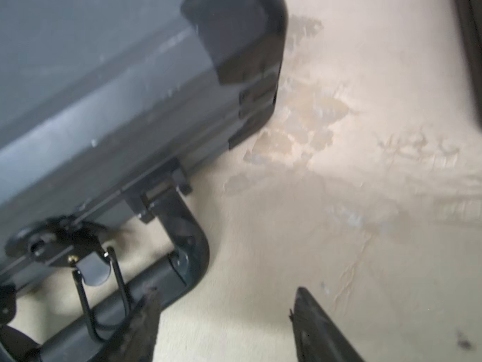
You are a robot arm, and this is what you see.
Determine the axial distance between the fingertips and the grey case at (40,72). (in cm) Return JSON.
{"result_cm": 4.3}

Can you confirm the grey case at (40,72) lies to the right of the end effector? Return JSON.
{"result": false}

